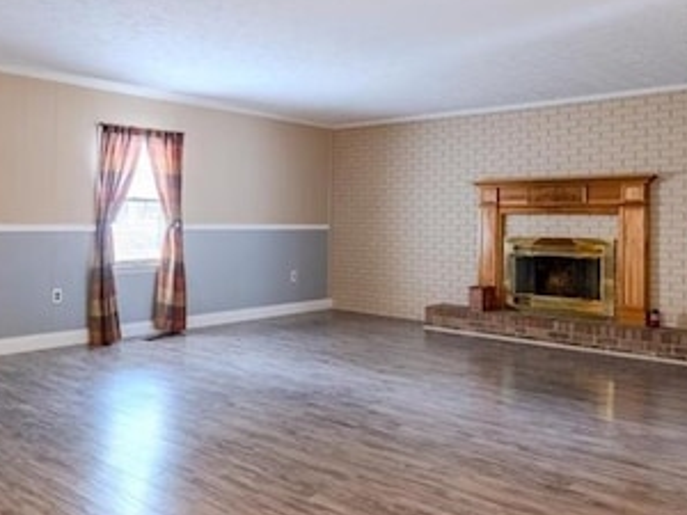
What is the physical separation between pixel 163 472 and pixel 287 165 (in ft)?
18.9

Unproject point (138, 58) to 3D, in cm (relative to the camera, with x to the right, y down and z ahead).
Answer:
(-171, -165, 533)

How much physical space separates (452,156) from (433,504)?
566 cm

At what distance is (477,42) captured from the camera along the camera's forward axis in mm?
4978

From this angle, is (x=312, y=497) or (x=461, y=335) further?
(x=461, y=335)

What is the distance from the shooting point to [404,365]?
5845 mm

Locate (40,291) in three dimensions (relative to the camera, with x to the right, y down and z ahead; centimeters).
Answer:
(-282, 31, 599)

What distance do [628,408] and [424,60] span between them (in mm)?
2964

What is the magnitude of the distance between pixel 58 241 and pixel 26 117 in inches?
46.1

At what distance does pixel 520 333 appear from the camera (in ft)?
23.5

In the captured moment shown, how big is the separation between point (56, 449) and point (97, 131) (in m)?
3.74

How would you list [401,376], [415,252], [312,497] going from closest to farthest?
1. [312,497]
2. [401,376]
3. [415,252]

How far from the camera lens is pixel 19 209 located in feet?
18.9

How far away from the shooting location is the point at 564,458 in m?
3.65

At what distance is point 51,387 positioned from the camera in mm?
4673

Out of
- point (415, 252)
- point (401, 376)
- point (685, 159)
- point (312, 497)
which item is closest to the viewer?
point (312, 497)

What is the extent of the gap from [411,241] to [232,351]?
10.3 feet

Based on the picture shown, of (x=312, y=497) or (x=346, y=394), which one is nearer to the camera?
(x=312, y=497)

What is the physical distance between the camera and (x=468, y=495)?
3117mm

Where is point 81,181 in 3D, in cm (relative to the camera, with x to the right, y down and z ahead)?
(-254, -73, 622)

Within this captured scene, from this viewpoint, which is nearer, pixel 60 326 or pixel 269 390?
pixel 269 390

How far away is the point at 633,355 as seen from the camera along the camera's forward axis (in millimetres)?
6540

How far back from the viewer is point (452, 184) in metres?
8.12
